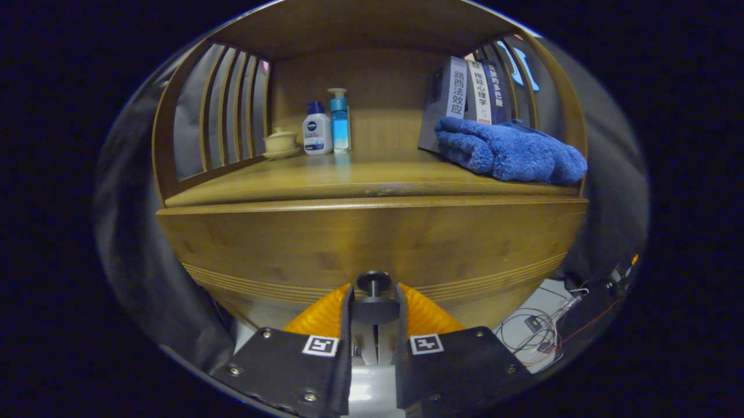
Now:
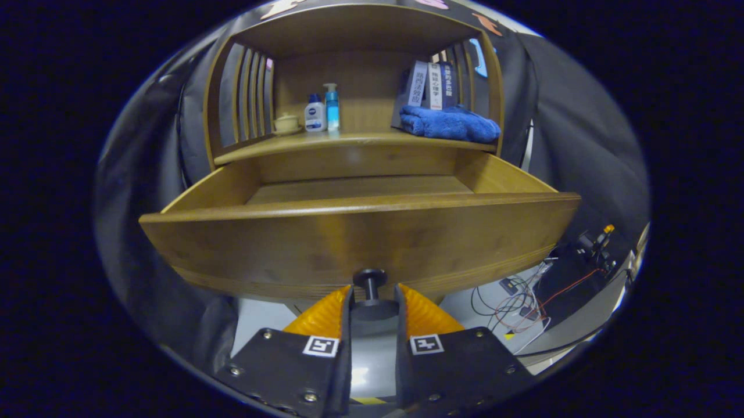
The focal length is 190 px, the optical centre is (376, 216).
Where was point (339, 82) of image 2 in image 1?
[350, 87]
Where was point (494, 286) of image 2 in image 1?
[519, 324]
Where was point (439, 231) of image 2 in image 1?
moved
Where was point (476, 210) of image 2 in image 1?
moved
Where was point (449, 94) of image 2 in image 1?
[499, 104]
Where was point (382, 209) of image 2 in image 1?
moved
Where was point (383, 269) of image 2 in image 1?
moved
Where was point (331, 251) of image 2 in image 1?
moved
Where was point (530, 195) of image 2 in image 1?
moved
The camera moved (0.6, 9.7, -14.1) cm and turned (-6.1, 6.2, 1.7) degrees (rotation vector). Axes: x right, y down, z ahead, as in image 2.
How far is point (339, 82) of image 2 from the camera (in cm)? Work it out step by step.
Match in image 1: (350, 87)
Lens distortion: too large to triangulate
Depth ≈ 45.5 cm
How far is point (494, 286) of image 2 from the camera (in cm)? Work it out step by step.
Match in image 1: (519, 324)
Lens distortion: too large to triangulate
Depth ≈ 75.2 cm
